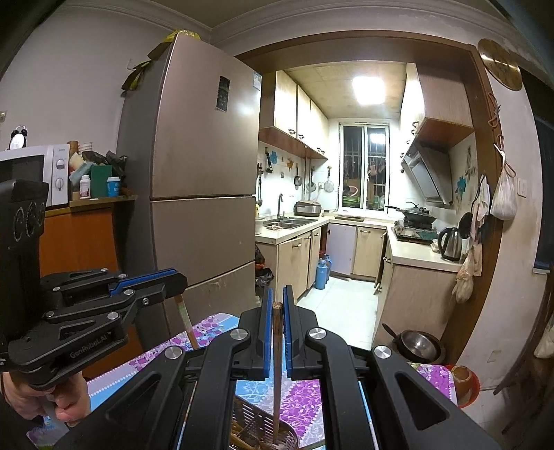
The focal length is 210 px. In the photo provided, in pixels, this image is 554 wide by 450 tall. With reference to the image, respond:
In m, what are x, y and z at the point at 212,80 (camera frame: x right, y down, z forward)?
(-0.261, -0.644, 0.682)

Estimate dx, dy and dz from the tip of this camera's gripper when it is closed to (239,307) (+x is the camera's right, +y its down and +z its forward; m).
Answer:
(-0.195, 0.340, 0.938)

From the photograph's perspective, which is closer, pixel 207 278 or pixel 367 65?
pixel 207 278

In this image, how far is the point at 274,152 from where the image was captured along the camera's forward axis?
2.375 metres

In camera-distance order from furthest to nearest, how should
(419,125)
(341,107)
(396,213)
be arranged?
(396,213) > (341,107) > (419,125)

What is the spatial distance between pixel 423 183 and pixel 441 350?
162.5cm

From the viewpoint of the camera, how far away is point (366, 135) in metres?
2.757

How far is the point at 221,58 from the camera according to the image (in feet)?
2.222

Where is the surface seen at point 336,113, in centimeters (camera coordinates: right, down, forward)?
(86.8, -177.0, 263.6)

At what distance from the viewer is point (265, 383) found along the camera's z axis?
397 millimetres

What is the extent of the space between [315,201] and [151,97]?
9.218 feet

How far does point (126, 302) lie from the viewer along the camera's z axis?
101 mm

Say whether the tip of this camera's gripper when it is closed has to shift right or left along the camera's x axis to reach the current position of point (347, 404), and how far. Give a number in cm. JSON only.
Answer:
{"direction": "right", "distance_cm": 1.9}

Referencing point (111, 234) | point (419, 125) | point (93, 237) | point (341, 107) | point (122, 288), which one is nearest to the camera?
point (122, 288)

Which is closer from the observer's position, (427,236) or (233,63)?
(233,63)

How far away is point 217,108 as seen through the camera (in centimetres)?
74.9

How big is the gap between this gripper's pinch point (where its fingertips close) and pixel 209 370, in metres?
0.076

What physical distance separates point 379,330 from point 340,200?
7.297ft

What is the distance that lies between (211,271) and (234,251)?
0.165m

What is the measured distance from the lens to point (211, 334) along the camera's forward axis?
22.35 inches

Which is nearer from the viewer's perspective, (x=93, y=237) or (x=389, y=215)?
(x=93, y=237)

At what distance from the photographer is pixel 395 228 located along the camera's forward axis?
185.0 cm

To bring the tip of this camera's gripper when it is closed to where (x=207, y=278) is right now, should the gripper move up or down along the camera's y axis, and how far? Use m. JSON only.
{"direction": "down", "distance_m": 0.144}

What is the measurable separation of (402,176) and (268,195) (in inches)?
75.53

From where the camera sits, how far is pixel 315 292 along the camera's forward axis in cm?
238.1

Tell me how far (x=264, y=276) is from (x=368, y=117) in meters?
2.690

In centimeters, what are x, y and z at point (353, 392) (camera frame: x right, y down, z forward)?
(2.3, 4.7, 4.9)
